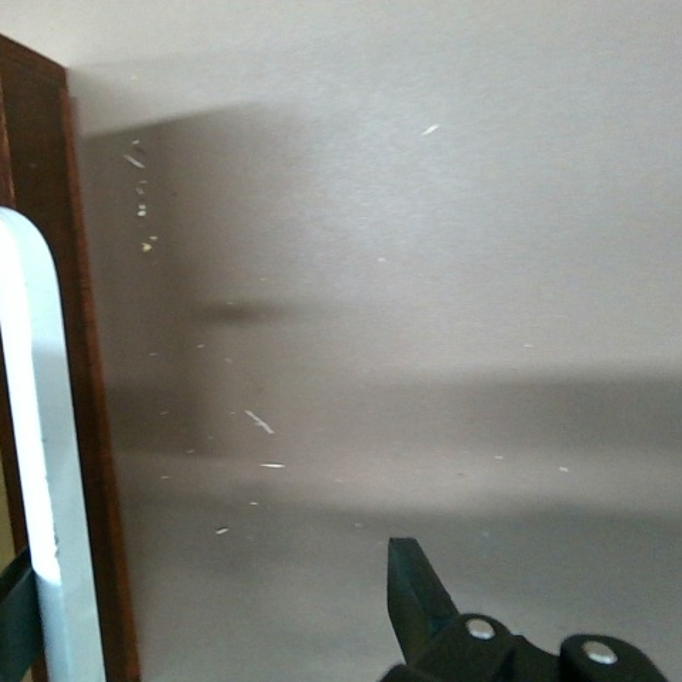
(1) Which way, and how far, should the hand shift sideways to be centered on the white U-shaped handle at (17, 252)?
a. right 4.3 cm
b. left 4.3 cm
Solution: b.
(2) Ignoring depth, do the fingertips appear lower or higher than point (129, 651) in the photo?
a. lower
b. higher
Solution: b.
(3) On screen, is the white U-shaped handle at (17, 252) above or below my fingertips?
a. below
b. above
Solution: b.
